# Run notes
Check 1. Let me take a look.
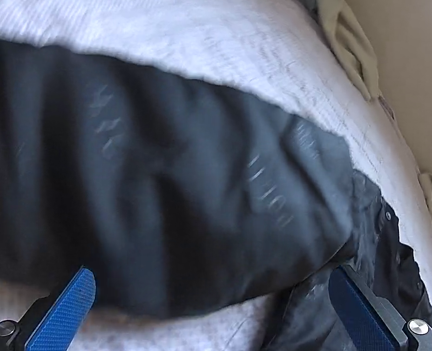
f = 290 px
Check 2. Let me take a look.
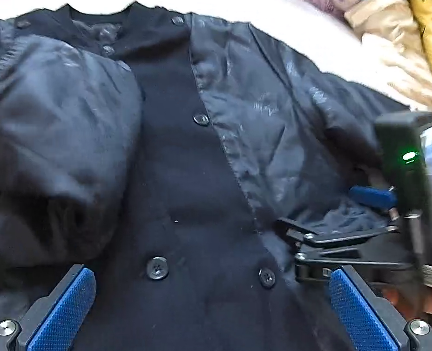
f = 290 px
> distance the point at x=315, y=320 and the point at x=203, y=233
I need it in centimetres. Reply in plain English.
The Euclidean distance from the point at x=315, y=320 to the point at x=203, y=233 measures 10.7 cm.
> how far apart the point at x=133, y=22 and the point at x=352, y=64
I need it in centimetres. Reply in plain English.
A straight line from the point at x=133, y=22 to the point at x=352, y=64 would be 40.7 cm long.
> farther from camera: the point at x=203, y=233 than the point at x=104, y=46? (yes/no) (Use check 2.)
No
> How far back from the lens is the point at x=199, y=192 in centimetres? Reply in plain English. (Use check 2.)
The distance between the lens and the point at x=199, y=192 is 22.2 cm.
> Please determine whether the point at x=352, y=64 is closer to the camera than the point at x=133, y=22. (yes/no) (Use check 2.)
No
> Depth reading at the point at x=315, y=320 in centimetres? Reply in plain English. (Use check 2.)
From where the picture was taken, the point at x=315, y=320 is about 18.3 cm away.
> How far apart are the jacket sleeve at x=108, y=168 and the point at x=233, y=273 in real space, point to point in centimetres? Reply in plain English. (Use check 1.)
The direct distance between the jacket sleeve at x=108, y=168 and the point at x=233, y=273 works out to 8.4 cm.
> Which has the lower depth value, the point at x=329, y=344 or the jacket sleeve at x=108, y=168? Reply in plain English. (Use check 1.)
Of the point at x=329, y=344 and the jacket sleeve at x=108, y=168, nearest the camera position is the jacket sleeve at x=108, y=168.
